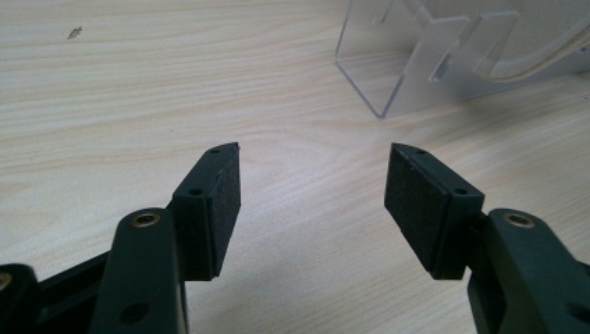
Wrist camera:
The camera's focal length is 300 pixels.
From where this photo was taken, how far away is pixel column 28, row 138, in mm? 152 mm
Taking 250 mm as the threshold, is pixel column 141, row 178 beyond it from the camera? no
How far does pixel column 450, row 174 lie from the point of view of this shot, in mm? 84 mm
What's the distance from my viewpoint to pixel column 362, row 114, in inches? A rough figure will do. 8 in
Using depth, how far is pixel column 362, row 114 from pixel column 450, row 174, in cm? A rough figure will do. 12 cm
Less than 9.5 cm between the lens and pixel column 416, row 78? no
